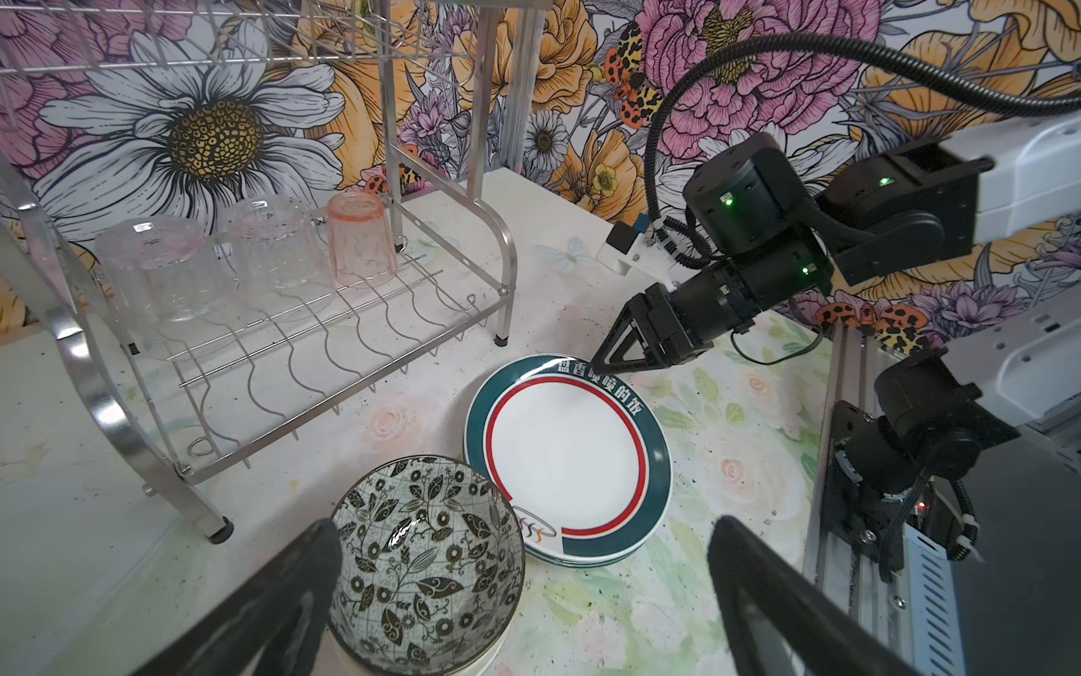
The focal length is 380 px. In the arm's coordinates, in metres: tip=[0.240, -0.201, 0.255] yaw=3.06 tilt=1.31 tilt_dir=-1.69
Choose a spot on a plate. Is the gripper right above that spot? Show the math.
Plate: at (564, 437)
Spot straight below the gripper: (480, 663)
Error right in the image ≈ 0.079 m
Error up in the image ≈ 0.186 m
Image right, in the arm's axes = (cos(yaw), sin(yaw)) = (cos(3.06), sin(3.06)) = (-0.997, 0.082)
Image up, in the arm's axes = (-sin(yaw), cos(yaw)) = (-0.082, -0.997)
Move = error right × image right + error up × image up = 0.079 × (-0.997, 0.082) + 0.186 × (-0.082, -0.997) = (-0.094, -0.179) m
Goal = tip + move = (0.240, -0.201) + (-0.094, -0.179) = (0.146, -0.380) m
Length of the move = √((-0.094)² + (-0.179)²) = 0.202 m
Lined up (within 0.02 m)? 0.202 ≥ 0.02, so no
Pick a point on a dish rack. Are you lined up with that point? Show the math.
Dish rack: at (204, 404)
Spot straight below the gripper: (480, 663)
Error right in the image ≈ -0.270 m
Error up in the image ≈ 0.190 m
Image right, in the arm's axes = (cos(yaw), sin(yaw)) = (cos(3.06), sin(3.06)) = (-0.997, 0.082)
Image up, in the arm's axes = (-sin(yaw), cos(yaw)) = (-0.082, -0.997)
Move = error right × image right + error up × image up = -0.270 × (-0.997, 0.082) + 0.190 × (-0.082, -0.997) = (0.254, -0.212) m
Goal = tip + move = (0.240, -0.201) + (0.254, -0.212) = (0.494, -0.413) m
Length of the move = √(0.254² + (-0.212)²) = 0.331 m
Lined up (within 0.02 m)? 0.331 ≥ 0.02, so no
